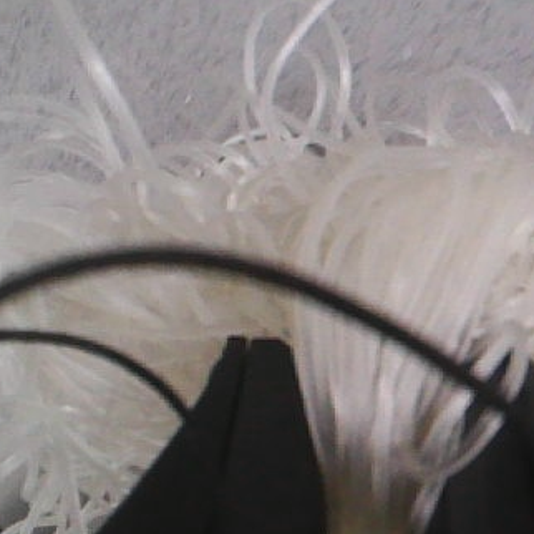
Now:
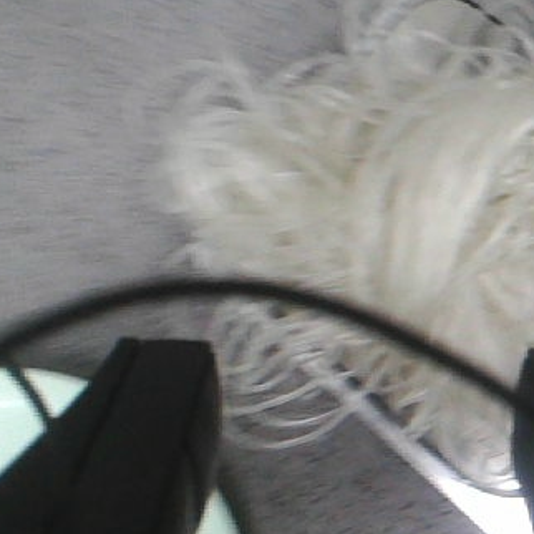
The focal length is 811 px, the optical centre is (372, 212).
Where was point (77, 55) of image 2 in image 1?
out of view
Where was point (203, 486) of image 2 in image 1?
on the gripper
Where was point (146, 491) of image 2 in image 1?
on the gripper
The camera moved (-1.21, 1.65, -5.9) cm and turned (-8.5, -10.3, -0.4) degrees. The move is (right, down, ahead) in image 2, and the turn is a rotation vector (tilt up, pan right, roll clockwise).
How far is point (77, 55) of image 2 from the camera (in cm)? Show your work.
Match in image 1: out of view, so can't triangulate
Depth ≈ 35.1 cm
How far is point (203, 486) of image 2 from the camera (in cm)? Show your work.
Match in image 1: it moves with the camera, so can't triangulate
Depth ≈ 9.6 cm
